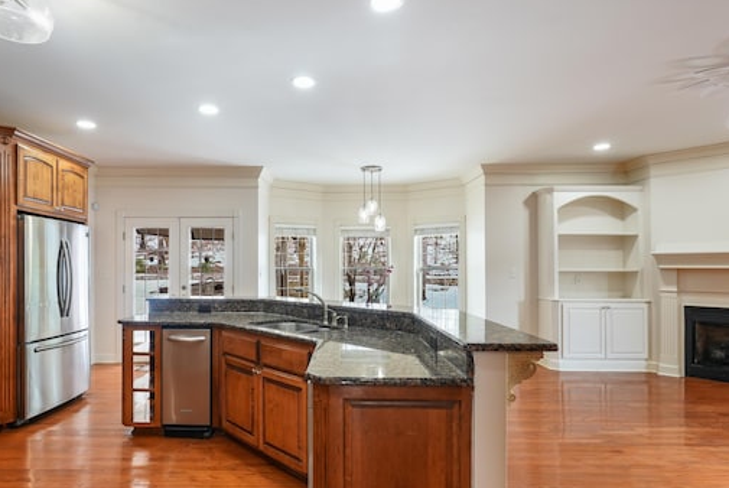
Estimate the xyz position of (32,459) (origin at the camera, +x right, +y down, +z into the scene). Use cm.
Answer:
(-224, 145, 280)

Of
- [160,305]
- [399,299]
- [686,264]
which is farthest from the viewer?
[399,299]

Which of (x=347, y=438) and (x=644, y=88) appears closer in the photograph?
(x=347, y=438)

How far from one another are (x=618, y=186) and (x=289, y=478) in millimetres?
5273

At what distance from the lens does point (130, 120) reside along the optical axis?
407 cm

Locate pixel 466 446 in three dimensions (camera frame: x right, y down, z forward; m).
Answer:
(0.41, 0.82, 1.82)

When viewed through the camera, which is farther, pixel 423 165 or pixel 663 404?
pixel 423 165

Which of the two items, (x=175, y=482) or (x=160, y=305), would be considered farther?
(x=160, y=305)

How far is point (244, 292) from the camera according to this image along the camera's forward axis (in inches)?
231

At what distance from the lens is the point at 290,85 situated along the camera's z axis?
345 cm

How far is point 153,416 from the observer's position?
3285 mm

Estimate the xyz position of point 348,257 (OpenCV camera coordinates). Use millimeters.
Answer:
(-279, 233, 7398)

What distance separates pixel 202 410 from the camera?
3.28m

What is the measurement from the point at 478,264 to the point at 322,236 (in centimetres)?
247

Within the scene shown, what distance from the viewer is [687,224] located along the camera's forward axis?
5.62 meters

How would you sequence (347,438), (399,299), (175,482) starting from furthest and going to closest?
(399,299)
(175,482)
(347,438)

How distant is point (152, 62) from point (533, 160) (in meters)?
4.57

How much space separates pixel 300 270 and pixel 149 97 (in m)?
3.94

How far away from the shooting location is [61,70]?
3035 mm

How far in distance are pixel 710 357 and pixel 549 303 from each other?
181cm

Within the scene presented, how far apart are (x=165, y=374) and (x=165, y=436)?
482 millimetres

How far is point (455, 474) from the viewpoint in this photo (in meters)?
1.82

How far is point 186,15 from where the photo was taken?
248cm
